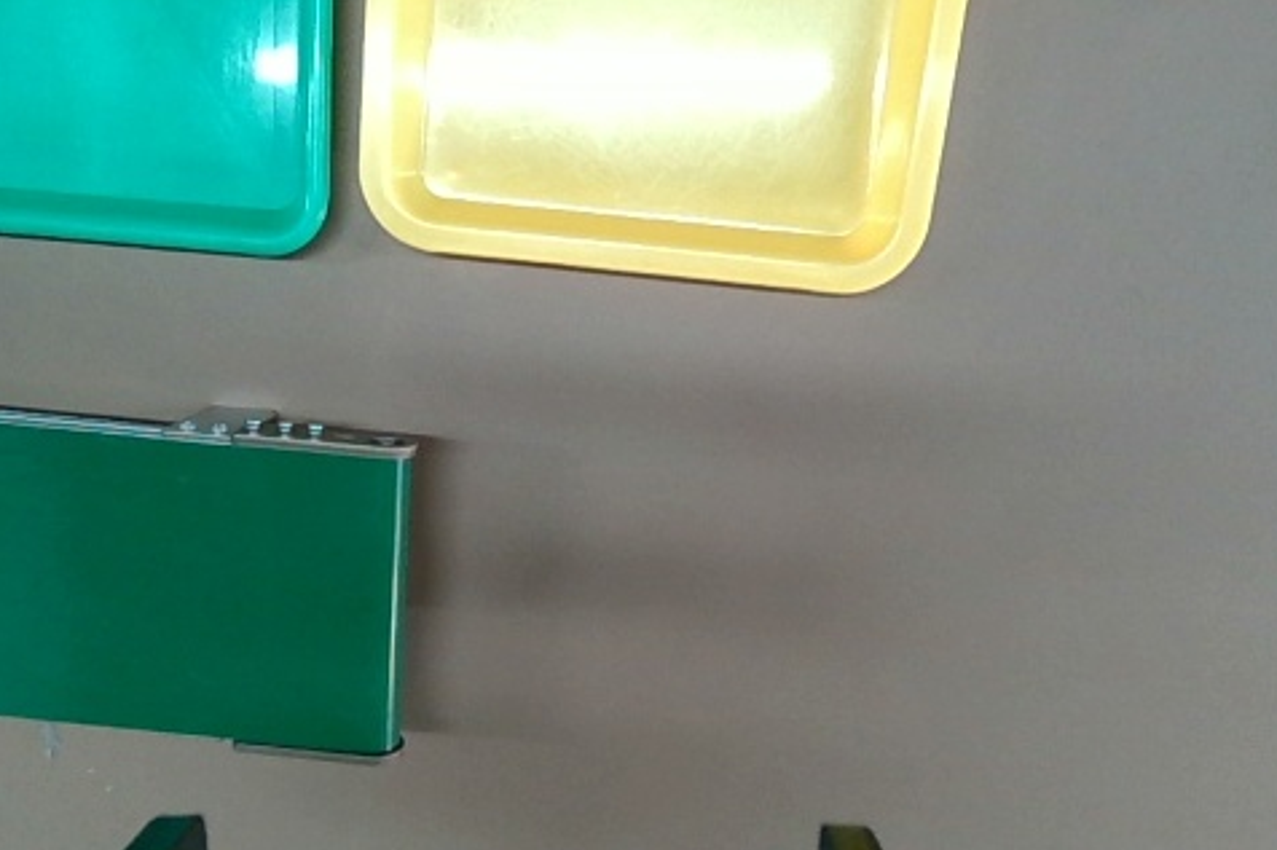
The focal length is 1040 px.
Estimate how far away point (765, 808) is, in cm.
58.5
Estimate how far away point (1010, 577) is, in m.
0.545
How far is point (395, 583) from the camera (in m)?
0.492
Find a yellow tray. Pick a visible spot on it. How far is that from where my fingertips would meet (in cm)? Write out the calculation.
Where the fingertips would meet: at (523, 848), depth ≈ 16.4 cm
Yellow tray: at (658, 44), depth ≈ 48.9 cm
Ahead = object depth − fingertip depth = 48.9 − 16.4 = 32.5 cm
Right of the fingertips ≈ 4.2 cm
Down from the fingertips ≈ -26.2 cm
Straight-line distance = √(ahead² + right² + down²) = √(32.5² + 4.2² + (-26.2)²) = 42.0 cm
